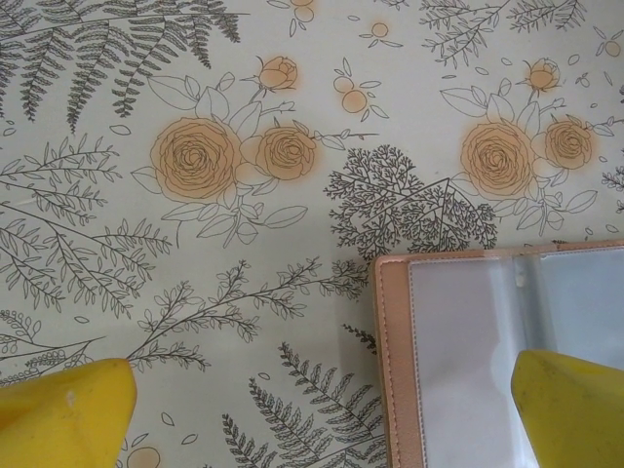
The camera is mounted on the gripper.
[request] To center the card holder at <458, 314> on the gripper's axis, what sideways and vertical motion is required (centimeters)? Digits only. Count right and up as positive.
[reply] [+6.1, -3.3]
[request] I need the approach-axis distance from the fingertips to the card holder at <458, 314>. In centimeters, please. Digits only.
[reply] 6.6
